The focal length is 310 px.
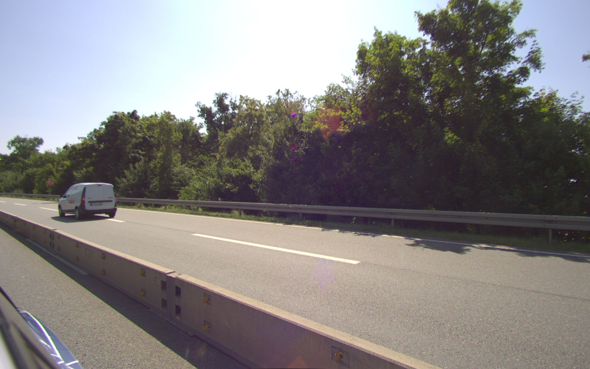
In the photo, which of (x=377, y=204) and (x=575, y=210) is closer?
(x=575, y=210)

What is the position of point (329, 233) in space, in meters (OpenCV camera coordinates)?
(1.24, 1.55, 9.75)

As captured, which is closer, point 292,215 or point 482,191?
point 482,191

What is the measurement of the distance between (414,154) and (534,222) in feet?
18.8

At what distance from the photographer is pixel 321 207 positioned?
11.9 m

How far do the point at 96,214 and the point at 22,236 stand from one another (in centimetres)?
349

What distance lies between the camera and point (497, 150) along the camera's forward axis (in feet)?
33.6

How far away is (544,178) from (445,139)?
300 centimetres

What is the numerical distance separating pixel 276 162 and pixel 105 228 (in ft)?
26.2

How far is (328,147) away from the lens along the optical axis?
43.8ft

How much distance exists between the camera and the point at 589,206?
8581 millimetres

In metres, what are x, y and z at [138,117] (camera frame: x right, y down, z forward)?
(-21.73, -9.18, 43.91)

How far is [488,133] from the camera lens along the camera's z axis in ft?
33.5

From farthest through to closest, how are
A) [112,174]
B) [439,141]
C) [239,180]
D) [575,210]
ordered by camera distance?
[112,174] > [239,180] > [439,141] > [575,210]

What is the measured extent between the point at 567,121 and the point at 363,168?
704cm

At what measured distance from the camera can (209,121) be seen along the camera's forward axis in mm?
38996

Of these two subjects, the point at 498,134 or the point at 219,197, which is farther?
the point at 219,197

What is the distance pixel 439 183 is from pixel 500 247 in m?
4.49

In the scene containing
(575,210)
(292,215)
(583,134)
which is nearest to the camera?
(575,210)

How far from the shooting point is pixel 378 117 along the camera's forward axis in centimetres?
1410

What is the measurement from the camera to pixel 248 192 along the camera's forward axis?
19485 mm

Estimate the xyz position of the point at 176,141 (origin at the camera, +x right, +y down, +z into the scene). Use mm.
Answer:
(-11741, -4163, 31532)

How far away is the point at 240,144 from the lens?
2447 centimetres
